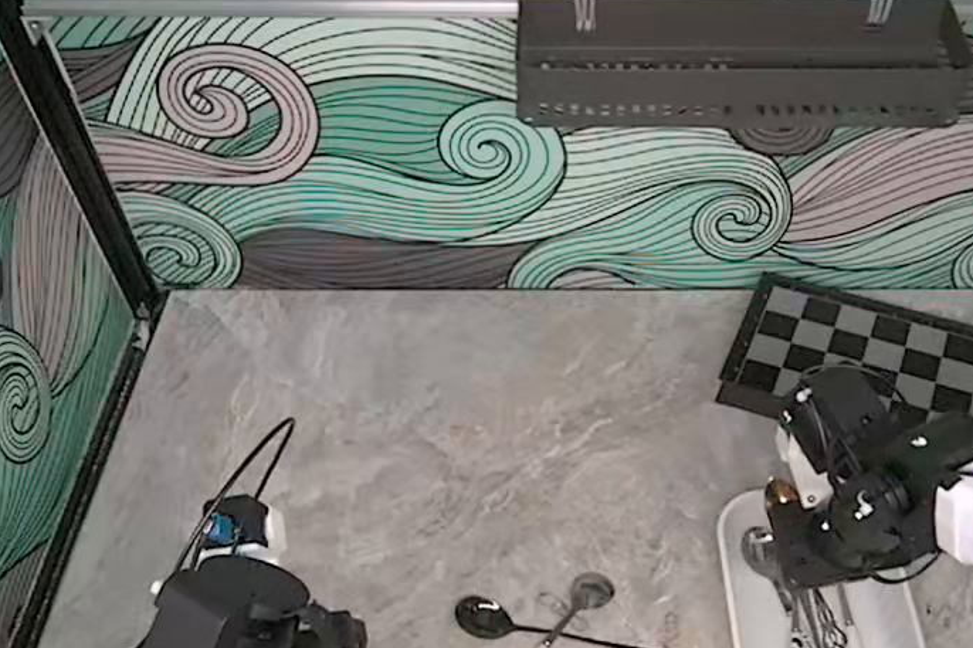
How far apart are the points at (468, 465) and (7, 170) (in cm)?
53.6
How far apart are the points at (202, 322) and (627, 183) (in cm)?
52.7
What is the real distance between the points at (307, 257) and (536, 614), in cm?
53.9
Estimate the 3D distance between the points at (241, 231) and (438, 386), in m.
0.306
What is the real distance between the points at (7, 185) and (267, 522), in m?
0.597
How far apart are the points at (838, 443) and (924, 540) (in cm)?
9.3
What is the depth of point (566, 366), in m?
1.178
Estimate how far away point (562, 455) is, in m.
1.084
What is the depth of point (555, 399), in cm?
114.1
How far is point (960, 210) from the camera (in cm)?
119.6
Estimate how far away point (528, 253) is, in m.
1.242
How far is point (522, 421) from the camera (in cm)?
112.4
